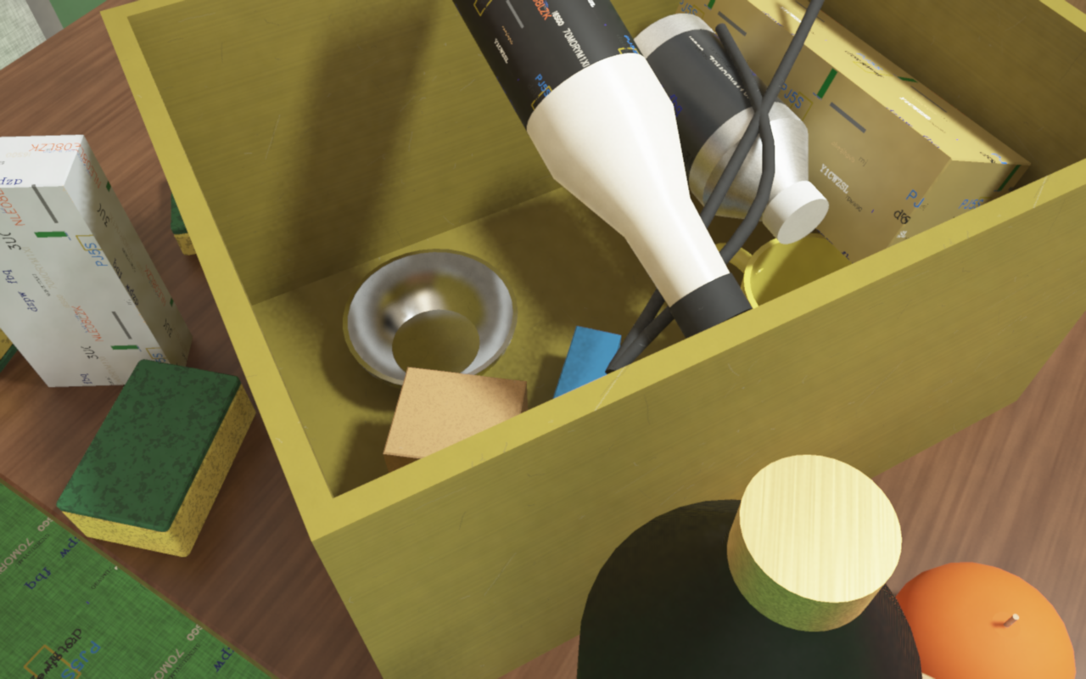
| viewer distance to the bowl at 430,316 | 587 millimetres. |
| measured depth of the sponge at 159,457 | 491 millimetres. |
| the bottle at 724,123 range from camera | 449 millimetres. |
| the spot at 124,193 depth value | 666 millimetres. |
| depth offset the spot at 113,615 relative to the spot at 848,311 | 1092 millimetres. |
